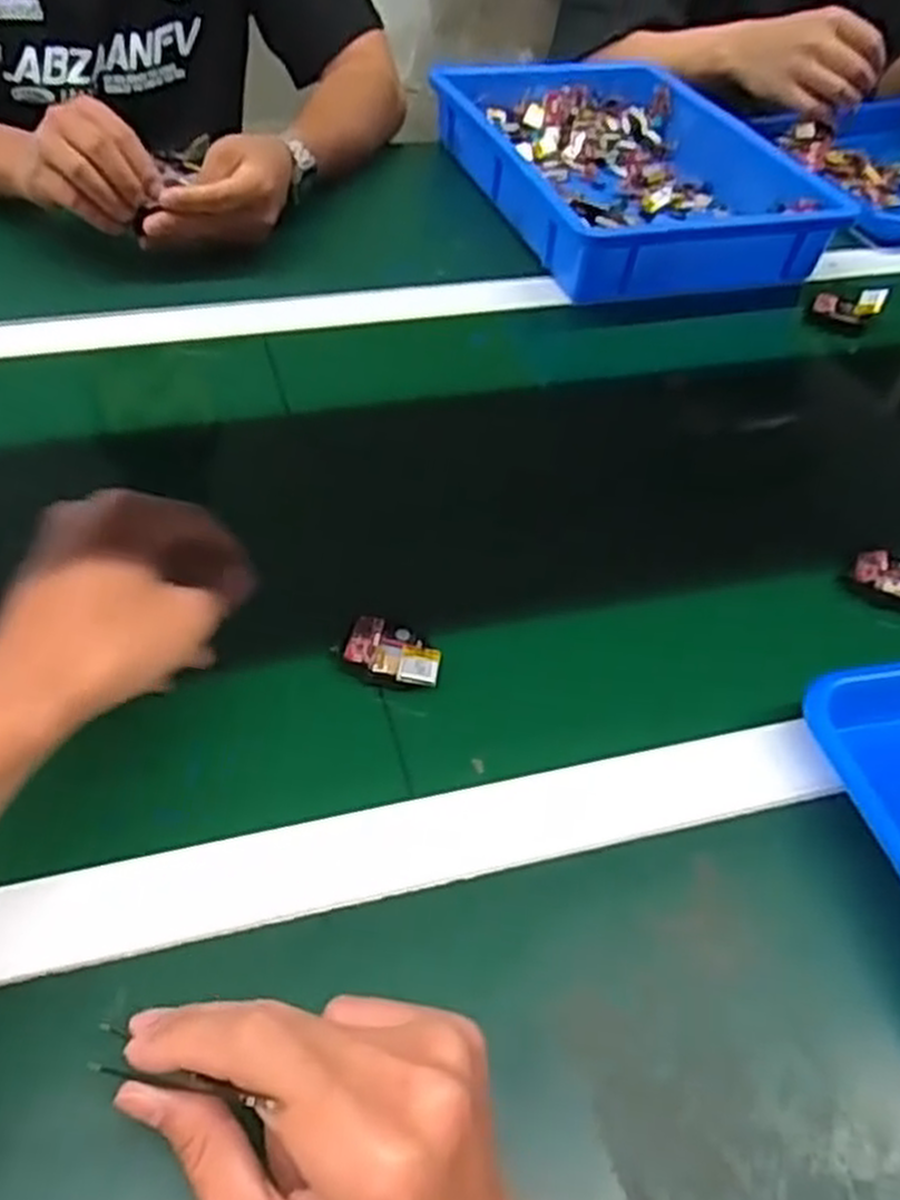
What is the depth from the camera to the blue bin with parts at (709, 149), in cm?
81.1
